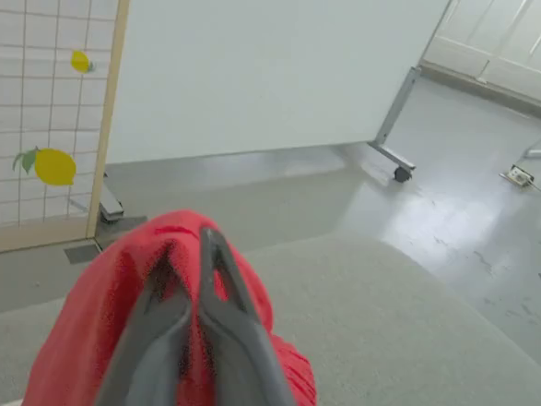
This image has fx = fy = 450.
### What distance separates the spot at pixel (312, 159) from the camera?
It's 1.67 m away.

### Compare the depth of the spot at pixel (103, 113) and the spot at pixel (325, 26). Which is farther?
The more distant is the spot at pixel (325, 26).

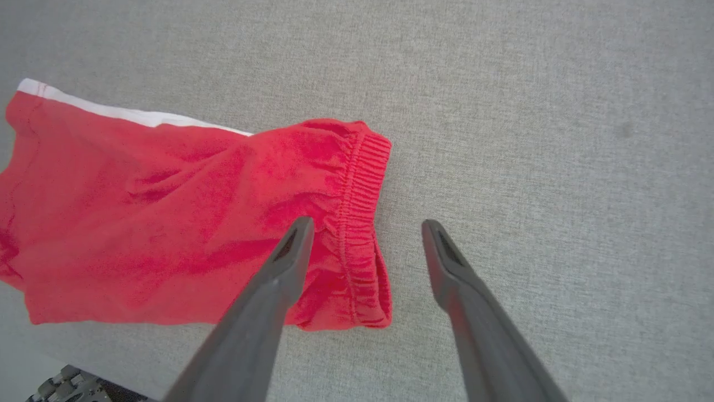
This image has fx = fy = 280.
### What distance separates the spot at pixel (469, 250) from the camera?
It's 0.16 m away.

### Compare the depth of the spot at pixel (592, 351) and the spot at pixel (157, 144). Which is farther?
The more distant is the spot at pixel (157, 144).

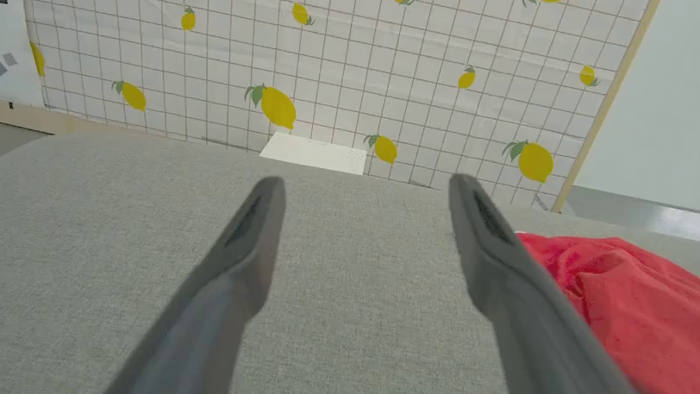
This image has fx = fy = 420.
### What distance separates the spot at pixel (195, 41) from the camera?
It's 0.85 m away.

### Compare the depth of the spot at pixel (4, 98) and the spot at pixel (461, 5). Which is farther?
The more distant is the spot at pixel (4, 98).

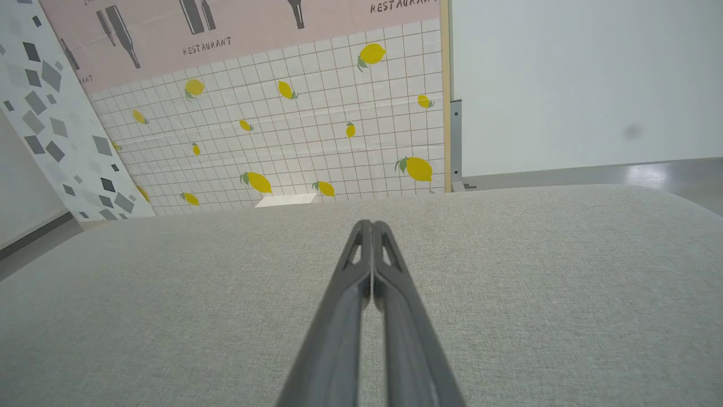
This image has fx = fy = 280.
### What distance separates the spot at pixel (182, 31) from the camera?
It's 0.80 m away.

